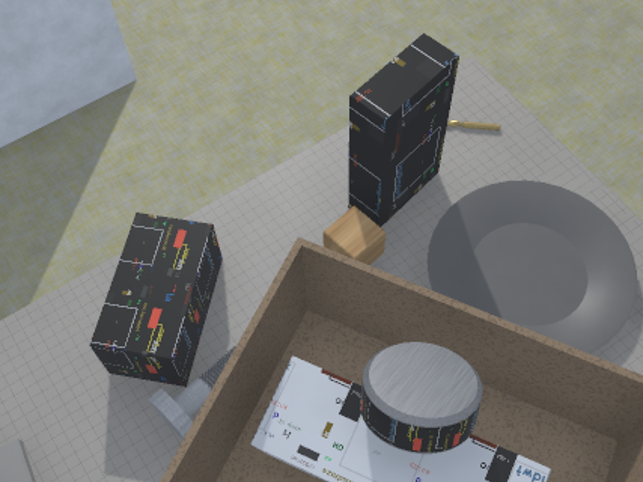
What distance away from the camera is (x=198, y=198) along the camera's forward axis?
5.999ft

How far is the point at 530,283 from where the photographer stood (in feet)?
2.412

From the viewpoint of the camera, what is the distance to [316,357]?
70.4 centimetres

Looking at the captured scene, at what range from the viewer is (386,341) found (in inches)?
27.80

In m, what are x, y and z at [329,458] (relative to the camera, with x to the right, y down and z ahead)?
(0.006, 0.160, 0.585)

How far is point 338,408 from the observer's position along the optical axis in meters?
0.597

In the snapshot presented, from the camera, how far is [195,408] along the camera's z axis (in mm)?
659

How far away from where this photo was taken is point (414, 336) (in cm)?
67.1

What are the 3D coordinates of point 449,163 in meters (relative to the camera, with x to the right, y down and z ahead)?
(0.129, -0.078, 0.810)

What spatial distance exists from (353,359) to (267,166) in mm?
1207

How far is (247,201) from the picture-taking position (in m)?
0.793

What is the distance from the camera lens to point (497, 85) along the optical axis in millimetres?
860

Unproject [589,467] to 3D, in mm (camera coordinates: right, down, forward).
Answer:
(220, 186, 650)
